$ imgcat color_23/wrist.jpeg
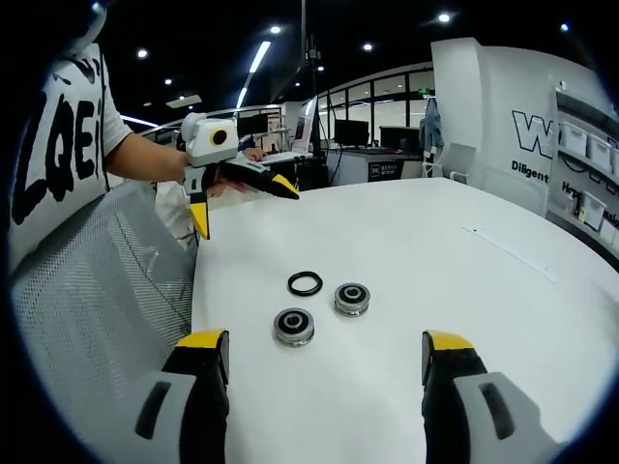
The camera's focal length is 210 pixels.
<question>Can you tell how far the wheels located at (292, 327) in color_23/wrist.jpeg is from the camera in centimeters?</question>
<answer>18.9</answer>
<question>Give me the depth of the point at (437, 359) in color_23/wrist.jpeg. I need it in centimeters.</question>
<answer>9.9</answer>
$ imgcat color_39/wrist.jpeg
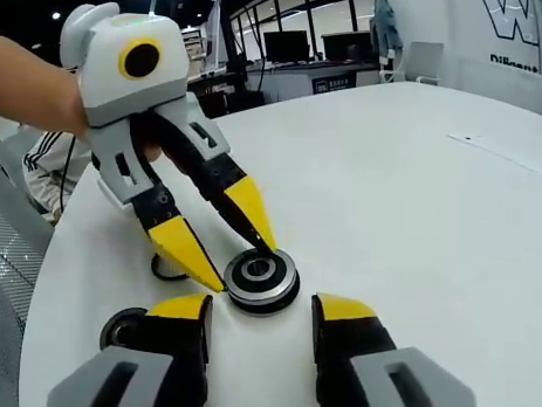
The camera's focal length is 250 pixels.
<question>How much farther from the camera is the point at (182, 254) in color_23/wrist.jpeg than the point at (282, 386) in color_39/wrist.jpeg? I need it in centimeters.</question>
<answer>21.8</answer>
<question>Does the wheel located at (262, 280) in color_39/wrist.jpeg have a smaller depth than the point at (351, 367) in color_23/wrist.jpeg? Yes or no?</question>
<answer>yes</answer>
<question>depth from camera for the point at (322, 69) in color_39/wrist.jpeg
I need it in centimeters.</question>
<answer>182.5</answer>
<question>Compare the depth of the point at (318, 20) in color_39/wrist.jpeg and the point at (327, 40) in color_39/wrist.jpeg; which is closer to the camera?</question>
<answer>point at (327, 40) in color_39/wrist.jpeg</answer>
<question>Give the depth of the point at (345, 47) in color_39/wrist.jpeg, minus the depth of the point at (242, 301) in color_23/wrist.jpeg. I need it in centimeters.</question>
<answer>218.7</answer>
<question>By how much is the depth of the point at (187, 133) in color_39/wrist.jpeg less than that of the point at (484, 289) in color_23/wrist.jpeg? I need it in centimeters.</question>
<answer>7.5</answer>
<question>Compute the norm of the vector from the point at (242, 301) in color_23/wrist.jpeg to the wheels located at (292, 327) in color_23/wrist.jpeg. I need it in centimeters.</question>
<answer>9.4</answer>
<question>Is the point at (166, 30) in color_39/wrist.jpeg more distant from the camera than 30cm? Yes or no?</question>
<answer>no</answer>
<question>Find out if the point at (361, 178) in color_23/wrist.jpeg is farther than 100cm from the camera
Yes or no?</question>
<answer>yes</answer>
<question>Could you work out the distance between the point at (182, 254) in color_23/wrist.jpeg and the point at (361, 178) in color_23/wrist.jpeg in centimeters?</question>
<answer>207.3</answer>
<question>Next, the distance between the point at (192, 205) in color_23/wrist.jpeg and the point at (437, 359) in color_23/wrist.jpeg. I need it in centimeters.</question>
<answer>30.9</answer>
